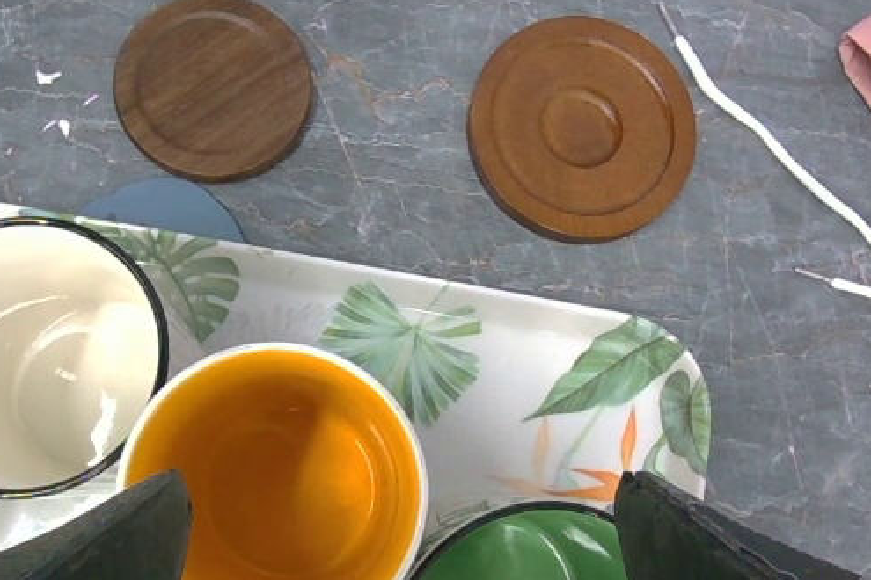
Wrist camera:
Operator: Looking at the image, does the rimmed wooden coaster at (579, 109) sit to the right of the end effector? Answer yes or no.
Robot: yes
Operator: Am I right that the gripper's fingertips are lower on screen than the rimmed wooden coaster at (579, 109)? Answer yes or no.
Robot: Yes.
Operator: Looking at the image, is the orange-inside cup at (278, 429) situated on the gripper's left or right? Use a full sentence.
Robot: To grasp the orange-inside cup at (278, 429), the jaws have to slide left.
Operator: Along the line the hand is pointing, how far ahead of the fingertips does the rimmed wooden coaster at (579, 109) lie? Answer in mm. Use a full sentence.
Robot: Depth-wise, along the approach, the rimmed wooden coaster at (579, 109) lies in front of the fingers by 255 mm.
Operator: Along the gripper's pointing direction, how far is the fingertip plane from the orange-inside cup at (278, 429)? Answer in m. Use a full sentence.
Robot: Along the gripper's pointing direction, the orange-inside cup at (278, 429) lies ahead of the fingertips by 0.113 m.
